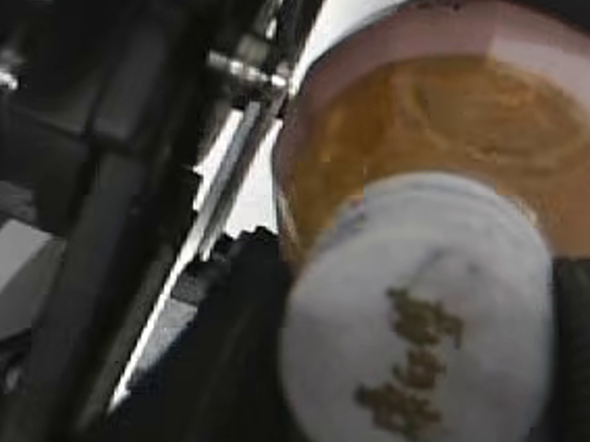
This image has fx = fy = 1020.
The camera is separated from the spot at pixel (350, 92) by 5.6 inches.
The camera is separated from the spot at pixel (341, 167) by 5.5 inches.
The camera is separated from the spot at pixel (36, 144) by 5.6 inches.
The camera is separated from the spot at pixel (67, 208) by 5.9 inches.
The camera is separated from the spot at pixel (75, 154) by 5.5 inches.
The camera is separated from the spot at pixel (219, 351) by 3.8 inches.
